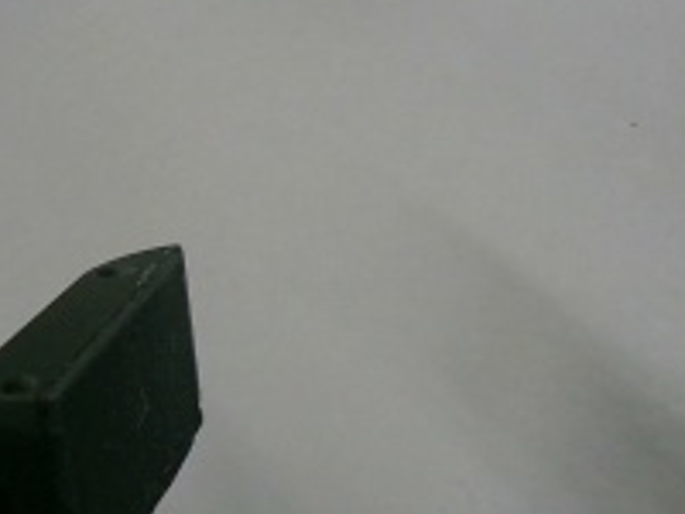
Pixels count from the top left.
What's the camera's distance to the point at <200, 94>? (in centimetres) 22.2 centimetres
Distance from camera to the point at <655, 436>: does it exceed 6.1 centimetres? yes
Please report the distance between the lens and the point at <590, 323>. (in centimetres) 14.5 centimetres
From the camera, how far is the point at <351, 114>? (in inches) 7.7 inches
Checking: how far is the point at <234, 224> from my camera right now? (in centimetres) 19.4 centimetres
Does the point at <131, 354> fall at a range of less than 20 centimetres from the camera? yes
